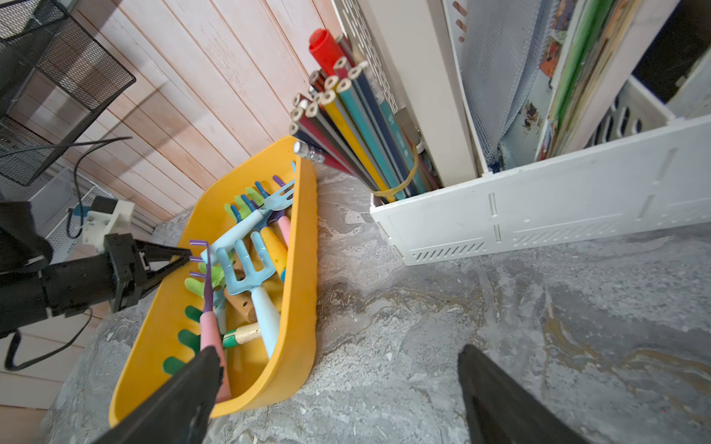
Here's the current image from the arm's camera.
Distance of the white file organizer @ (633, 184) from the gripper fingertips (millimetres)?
192 mm
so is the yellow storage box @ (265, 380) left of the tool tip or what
Yep
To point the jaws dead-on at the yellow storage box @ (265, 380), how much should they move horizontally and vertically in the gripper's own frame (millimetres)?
Left: 58 mm, then down: 96 mm
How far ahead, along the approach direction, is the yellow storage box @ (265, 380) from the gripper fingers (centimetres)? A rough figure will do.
5 cm
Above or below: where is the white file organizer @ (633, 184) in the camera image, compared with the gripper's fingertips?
Above
